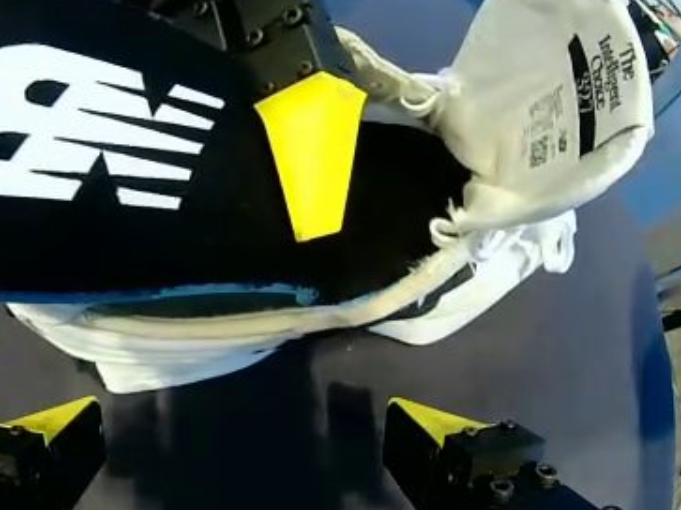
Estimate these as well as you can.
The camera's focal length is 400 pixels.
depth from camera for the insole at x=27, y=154 It's 1.7 inches away.
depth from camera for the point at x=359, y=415 It's 7.3 inches away.
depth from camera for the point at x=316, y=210 It's 3.6 inches away.
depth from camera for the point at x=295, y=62 It's 3.2 inches away.
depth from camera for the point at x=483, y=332 It's 8.5 inches away.
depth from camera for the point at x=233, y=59 It's 3.3 inches away.
